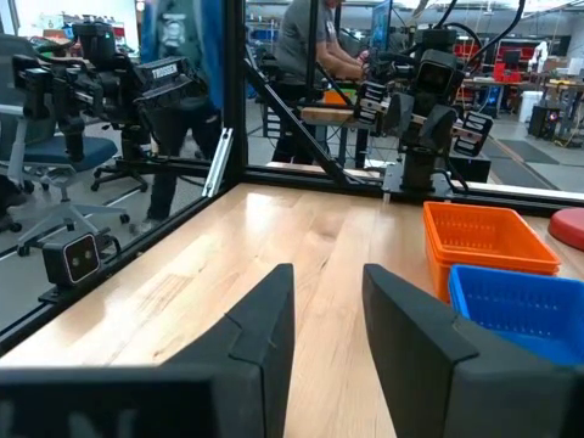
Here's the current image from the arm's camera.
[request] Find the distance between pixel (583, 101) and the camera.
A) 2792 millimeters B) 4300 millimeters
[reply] B)
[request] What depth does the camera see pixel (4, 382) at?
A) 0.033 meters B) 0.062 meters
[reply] A)
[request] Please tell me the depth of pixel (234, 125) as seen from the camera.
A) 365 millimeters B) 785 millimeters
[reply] B)
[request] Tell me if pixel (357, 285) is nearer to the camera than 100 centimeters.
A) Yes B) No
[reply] A)
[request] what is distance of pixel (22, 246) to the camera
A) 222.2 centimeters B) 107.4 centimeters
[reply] A)
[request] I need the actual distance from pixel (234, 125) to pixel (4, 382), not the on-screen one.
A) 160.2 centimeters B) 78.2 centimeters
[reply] B)
